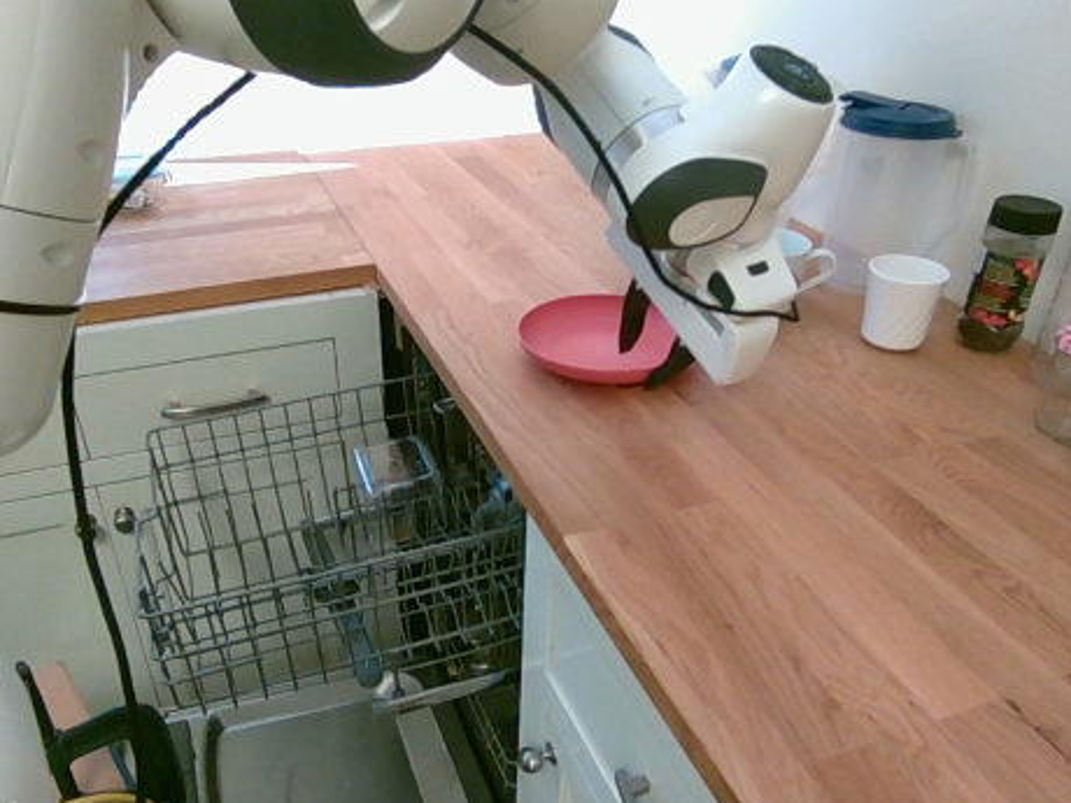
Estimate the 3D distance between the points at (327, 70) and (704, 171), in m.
0.377
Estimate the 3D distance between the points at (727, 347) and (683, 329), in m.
0.063
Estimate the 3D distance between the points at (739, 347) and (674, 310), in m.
0.088
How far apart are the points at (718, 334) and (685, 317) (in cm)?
4.1
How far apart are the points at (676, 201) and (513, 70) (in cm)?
19.4
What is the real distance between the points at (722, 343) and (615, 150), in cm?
21.1
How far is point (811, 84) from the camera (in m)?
0.623
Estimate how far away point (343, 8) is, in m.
0.275
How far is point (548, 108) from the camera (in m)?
0.676
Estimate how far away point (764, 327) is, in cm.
74.7
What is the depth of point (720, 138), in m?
0.618
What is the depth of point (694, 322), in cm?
79.1
